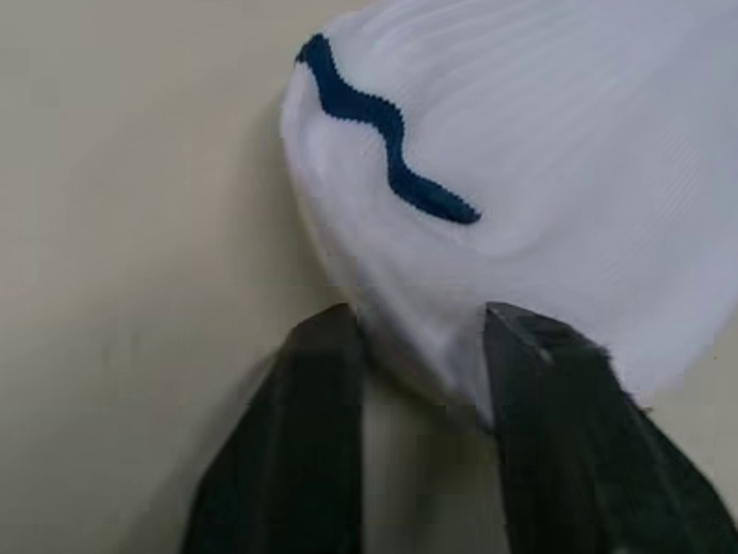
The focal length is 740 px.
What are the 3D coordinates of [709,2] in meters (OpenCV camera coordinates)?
(0.077, -0.062, 0.166)

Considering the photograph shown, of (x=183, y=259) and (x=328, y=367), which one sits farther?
(x=183, y=259)

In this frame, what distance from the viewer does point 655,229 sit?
0.415 feet

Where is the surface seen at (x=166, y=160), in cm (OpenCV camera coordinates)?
(-3.1, -1.8, 11.3)

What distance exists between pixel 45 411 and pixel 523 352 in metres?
0.060

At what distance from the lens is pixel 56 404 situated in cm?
9.5

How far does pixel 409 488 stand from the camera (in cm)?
9.9

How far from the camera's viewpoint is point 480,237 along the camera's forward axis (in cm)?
11.3

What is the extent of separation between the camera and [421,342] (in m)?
0.099

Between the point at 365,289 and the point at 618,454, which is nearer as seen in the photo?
the point at 618,454

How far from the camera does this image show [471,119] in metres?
0.127

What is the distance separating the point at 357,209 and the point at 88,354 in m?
0.042

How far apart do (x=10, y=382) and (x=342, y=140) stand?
57mm

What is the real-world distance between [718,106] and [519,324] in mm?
89

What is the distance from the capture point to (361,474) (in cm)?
6.9

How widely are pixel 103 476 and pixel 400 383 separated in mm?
41

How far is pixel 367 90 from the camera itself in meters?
0.119

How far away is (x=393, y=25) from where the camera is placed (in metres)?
0.127

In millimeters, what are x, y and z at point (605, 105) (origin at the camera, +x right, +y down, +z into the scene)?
(45, -32, 139)

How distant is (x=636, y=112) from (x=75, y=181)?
0.101 m
